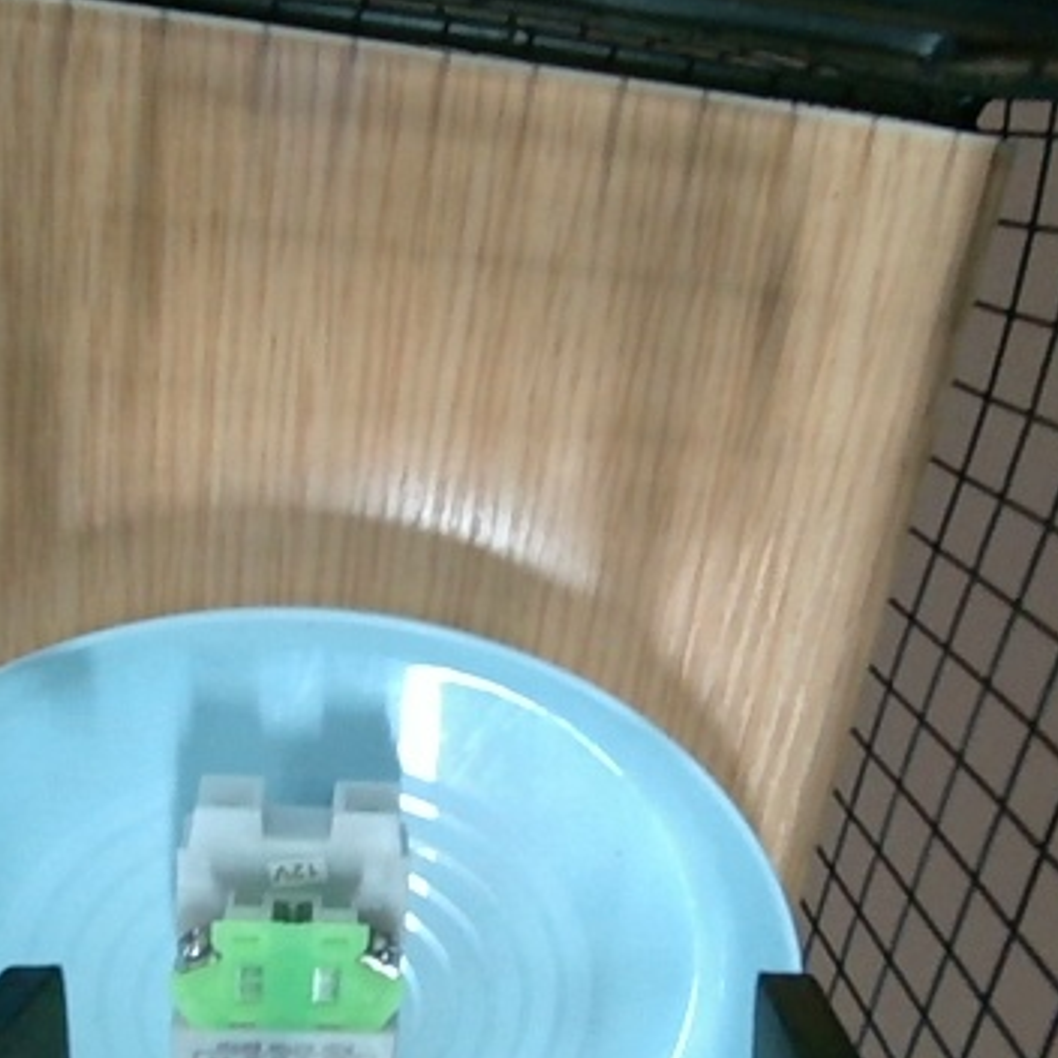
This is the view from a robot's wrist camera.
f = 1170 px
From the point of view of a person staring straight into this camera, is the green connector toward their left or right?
Right
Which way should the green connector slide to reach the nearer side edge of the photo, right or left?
Left
